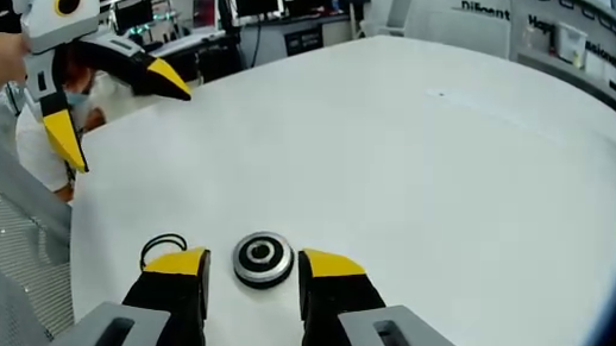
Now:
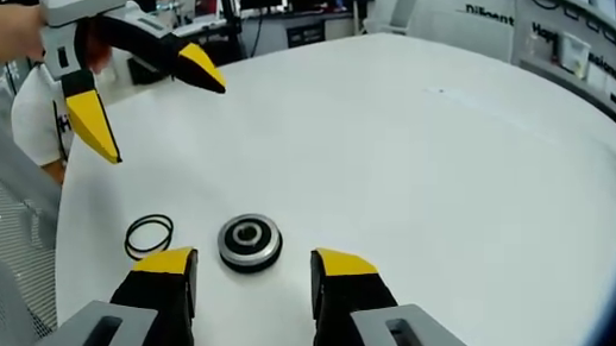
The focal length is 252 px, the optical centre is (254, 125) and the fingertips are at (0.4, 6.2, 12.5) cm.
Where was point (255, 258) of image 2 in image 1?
[269, 274]
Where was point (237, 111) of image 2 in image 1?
[236, 121]
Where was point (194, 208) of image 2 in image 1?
[205, 226]
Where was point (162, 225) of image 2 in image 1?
[175, 244]
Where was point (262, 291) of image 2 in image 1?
[276, 306]
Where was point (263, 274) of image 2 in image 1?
[276, 289]
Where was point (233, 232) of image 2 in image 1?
[247, 250]
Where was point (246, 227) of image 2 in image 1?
[259, 245]
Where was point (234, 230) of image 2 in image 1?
[248, 248]
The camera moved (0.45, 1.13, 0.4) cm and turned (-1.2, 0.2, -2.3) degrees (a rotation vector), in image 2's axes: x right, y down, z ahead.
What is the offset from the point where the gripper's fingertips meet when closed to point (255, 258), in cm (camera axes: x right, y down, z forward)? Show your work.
In image 1: (269, 274)
Lens distortion: too large to triangulate
Estimated depth: about 14.0 cm
Right of the camera: about 0.1 cm
Down from the camera: about 8.1 cm
Offset = (right, down, depth) - fingertips = (0.1, 8.1, 14.0) - (0.4, 6.2, 12.5) = (-0.3, 1.9, 1.5) cm
Between the fingers? no
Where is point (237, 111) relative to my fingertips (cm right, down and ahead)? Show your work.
In image 1: (236, 121)
Lens distortion: small
With the camera's turn undone = (236, 121) rotated by (1.2, -0.2, 2.3) degrees = (235, 115)
Disparity in y = 115 - 111 = 4 px, too small to triangulate
Estimated depth: about 37.8 cm
Right of the camera = (x - centre x) * depth / focal length = (237 - 254) * 37.8 / 252 = -2.5 cm
Down from the camera = (y - centre y) * depth / focal length = (111 - 125) * 37.8 / 252 = -2.1 cm
Offset = (right, down, depth) - fingertips = (-2.5, -2.1, 37.8) - (0.4, 6.2, 12.5) = (-2.9, -8.3, 25.3) cm
Between the fingers? no
